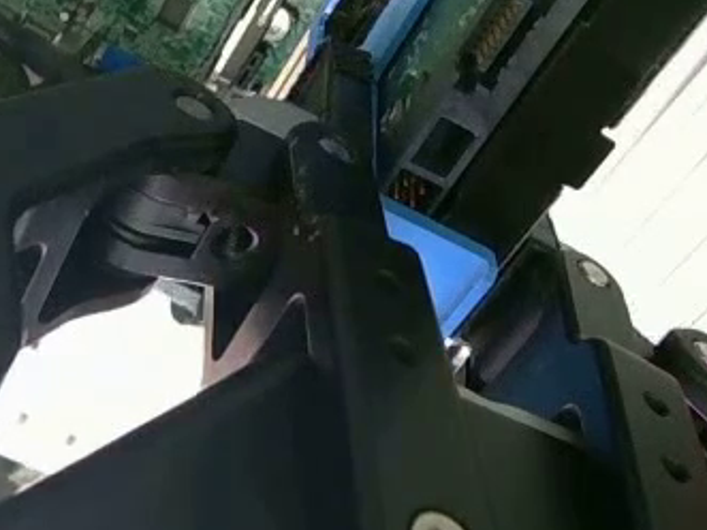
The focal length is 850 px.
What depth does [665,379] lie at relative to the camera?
10.3cm

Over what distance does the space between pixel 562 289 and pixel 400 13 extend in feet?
0.193

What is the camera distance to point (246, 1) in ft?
1.211

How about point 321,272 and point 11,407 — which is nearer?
point 321,272

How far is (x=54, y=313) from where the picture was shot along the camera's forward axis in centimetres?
9.8

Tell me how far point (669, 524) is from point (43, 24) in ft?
1.498

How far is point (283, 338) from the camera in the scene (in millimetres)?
94

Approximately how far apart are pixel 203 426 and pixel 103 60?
0.422m

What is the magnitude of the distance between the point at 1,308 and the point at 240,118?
5.2 cm

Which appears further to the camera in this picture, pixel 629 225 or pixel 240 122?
pixel 629 225

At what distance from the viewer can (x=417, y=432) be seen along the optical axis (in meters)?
0.074

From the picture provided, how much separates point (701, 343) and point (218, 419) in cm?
7.8

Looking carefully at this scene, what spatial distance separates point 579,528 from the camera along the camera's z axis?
0.082 m

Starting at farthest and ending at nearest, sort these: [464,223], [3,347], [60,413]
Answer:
[60,413], [464,223], [3,347]

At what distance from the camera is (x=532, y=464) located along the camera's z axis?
87mm

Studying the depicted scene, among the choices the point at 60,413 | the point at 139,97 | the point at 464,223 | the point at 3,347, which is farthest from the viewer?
the point at 60,413

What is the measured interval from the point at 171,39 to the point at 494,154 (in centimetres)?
37.3

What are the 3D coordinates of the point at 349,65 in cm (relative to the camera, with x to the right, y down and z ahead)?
(-0.1, -3.5, 14.6)

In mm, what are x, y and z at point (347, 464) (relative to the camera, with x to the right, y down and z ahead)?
(0, 16, 69)

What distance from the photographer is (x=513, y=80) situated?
4.59 inches

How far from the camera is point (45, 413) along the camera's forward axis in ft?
2.211

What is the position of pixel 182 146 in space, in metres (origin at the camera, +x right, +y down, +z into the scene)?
(-0.021, -0.014, 0.102)

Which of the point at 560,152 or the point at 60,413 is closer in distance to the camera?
the point at 560,152
